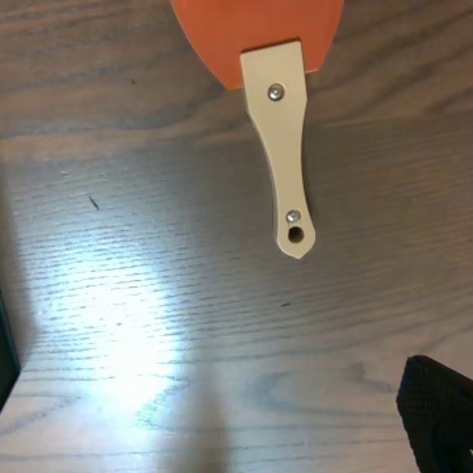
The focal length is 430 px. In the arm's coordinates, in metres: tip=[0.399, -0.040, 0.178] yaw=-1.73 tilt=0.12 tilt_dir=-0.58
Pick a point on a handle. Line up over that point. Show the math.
Handle: at (271, 65)
Spot straight below the gripper: (181, 195)
Gap right in the picture ≈ 0.049 m
Gap up in the picture ≈ 0.078 m
Picture right, in the arm's axes = (cos(yaw), sin(yaw)) = (cos(-1.73), sin(-1.73)) = (-0.159, -0.987)
Picture up, in the arm's axes = (-sin(yaw), cos(yaw)) = (0.987, -0.159)
Move = gap right × picture right + gap up × picture up = 0.049 × (-0.159, -0.987) + 0.078 × (0.987, -0.159) = (0.069, -0.061) m
Target = tip + move = (0.399, -0.040) + (0.069, -0.061) = (0.468, -0.101) m
Length of the move = √(0.069² + (-0.061)²) = 0.092 m
Lined up before moving (within 0.02 m)? 0.092 ≥ 0.02, so no
